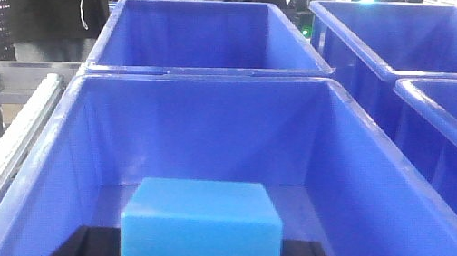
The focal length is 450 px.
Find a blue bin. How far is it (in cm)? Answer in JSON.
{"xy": [150, 36], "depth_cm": 100.4}
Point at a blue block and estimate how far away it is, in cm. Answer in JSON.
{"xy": [200, 240], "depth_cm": 9.3}
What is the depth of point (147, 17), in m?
0.99
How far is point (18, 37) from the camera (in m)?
1.68
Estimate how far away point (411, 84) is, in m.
0.59
